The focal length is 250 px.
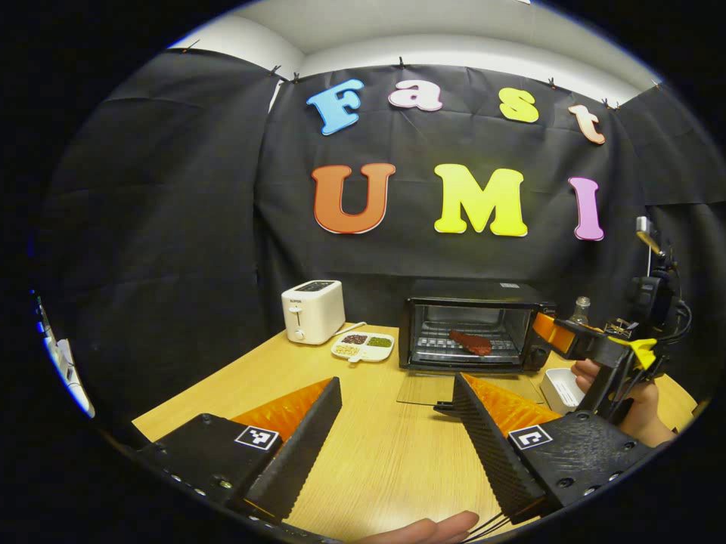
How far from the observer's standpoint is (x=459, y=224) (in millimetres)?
723

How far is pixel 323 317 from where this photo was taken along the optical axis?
0.595 meters

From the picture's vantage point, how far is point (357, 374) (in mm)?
468

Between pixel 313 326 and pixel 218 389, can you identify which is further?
pixel 313 326

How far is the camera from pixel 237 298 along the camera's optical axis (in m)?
0.747

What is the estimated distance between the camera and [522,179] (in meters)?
0.655

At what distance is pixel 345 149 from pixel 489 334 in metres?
0.825

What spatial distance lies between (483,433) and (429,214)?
745mm

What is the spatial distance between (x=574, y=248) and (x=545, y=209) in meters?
0.191

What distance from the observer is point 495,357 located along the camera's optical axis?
412mm

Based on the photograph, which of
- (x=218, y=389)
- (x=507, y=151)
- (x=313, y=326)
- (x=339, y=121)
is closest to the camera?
(x=218, y=389)

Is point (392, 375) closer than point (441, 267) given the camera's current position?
Yes

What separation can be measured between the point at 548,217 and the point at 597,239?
0.752 feet

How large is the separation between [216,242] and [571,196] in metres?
1.211

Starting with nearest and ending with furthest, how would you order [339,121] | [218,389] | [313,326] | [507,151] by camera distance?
[218,389], [313,326], [507,151], [339,121]

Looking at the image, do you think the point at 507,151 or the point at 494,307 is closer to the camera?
the point at 494,307

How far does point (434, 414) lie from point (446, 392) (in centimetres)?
7.0

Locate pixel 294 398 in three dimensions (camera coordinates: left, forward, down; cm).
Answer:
(4.0, 11.0, 7.6)

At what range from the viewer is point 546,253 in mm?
637

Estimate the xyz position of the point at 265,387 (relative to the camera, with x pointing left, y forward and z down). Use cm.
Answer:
(19.9, 39.5, 25.1)

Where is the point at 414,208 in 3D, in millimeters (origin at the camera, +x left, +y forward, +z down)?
(-161, 747, -237)

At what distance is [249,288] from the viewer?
785 mm

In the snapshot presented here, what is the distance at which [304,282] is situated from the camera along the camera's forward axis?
0.833 m
